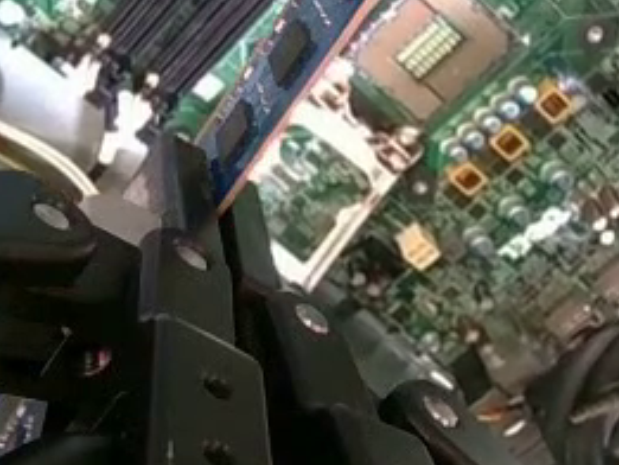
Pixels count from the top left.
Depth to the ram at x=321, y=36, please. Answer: 13.8 cm
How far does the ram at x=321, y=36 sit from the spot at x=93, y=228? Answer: 4.5 cm
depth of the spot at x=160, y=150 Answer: 15.0 cm
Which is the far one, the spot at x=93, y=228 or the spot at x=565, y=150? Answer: The spot at x=565, y=150
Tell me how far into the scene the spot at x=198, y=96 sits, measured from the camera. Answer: 31.4 cm
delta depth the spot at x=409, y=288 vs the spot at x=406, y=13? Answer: 6.0 cm
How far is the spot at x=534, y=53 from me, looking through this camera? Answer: 32.1 cm
